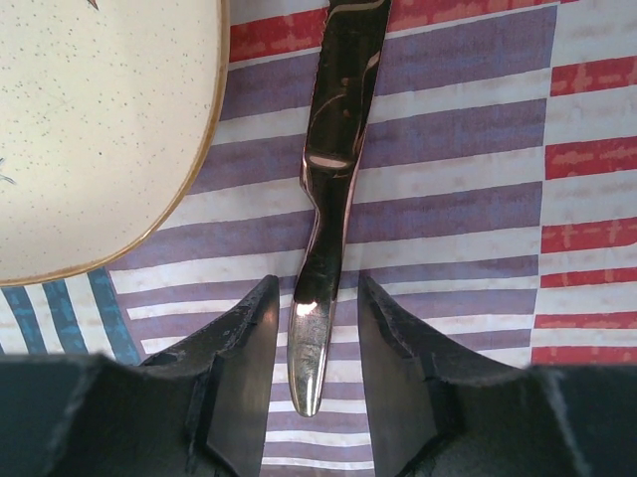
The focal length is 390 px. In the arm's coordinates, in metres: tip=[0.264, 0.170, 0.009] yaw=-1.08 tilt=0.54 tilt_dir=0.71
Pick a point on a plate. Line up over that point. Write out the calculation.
Plate: pixel (113, 83)
Where the gripper would land: (316, 282)
Offset right in the picture ≈ -0.064 m
Offset up in the picture ≈ 0.071 m
Picture right, in the arm's axes = (cos(yaw), sin(yaw)) = (cos(-1.08), sin(-1.08)) = (0.471, -0.882)
Picture up, in the arm's axes = (-sin(yaw), cos(yaw)) = (0.882, 0.471)
Move = offset right · picture right + offset up · picture up = -0.064 · (0.471, -0.882) + 0.071 · (0.882, 0.471) = (0.032, 0.090) m
Target = tip + move = (0.264, 0.170) + (0.032, 0.090) = (0.296, 0.260) m
Distance to move = √(0.032² + 0.090²) = 0.096 m
Lined up to begin with (within 0.02 m)? 0.096 ≥ 0.02, so no
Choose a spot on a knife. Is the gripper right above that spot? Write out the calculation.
Knife: pixel (356, 22)
Where the gripper would land: (316, 282)
Offset right in the picture ≈ 0.012 m
Offset up in the picture ≈ 0.089 m
Picture right, in the arm's axes = (cos(yaw), sin(yaw)) = (cos(-1.08), sin(-1.08)) = (0.471, -0.882)
Picture up, in the arm's axes = (-sin(yaw), cos(yaw)) = (0.882, 0.471)
Move = offset right · picture right + offset up · picture up = 0.012 · (0.471, -0.882) + 0.089 · (0.882, 0.471) = (0.084, 0.031) m
Target = tip + move = (0.264, 0.170) + (0.084, 0.031) = (0.348, 0.201) m
Distance to move = √(0.084² + 0.031²) = 0.090 m
Lined up (within 0.02 m)? 0.090 ≥ 0.02, so no
